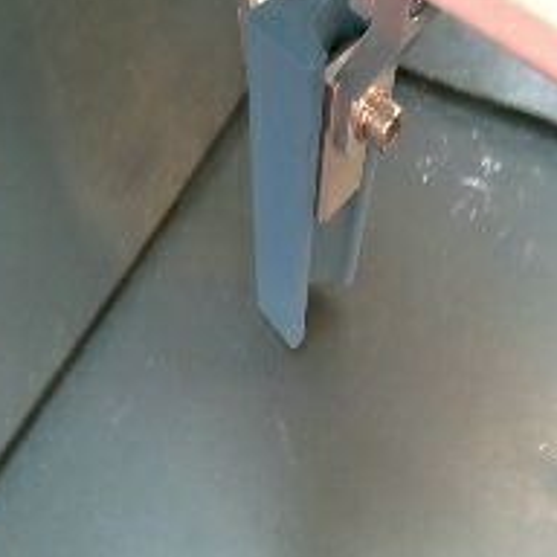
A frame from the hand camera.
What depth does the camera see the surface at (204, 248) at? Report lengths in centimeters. 22.3 cm
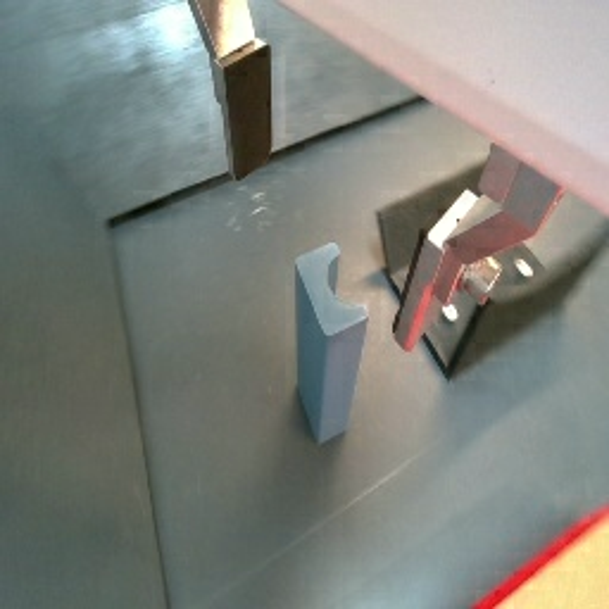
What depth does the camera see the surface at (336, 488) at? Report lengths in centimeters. 23.6 cm
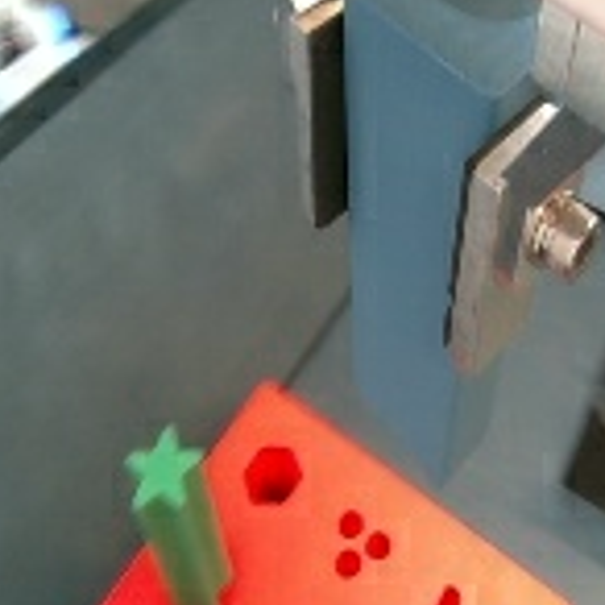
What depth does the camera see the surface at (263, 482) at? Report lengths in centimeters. 43.6 cm
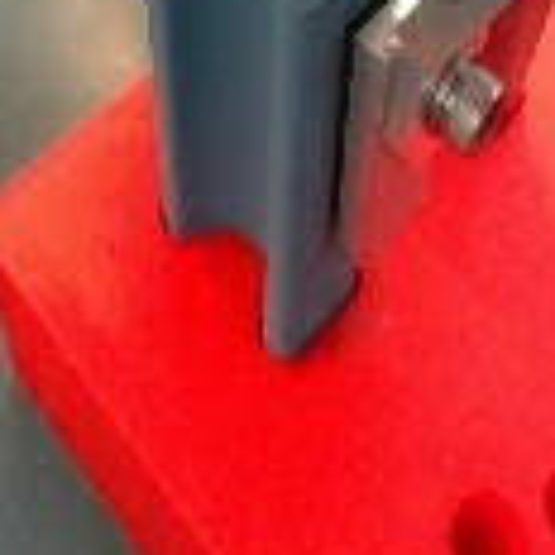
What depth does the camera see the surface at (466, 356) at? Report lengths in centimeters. 15.8 cm
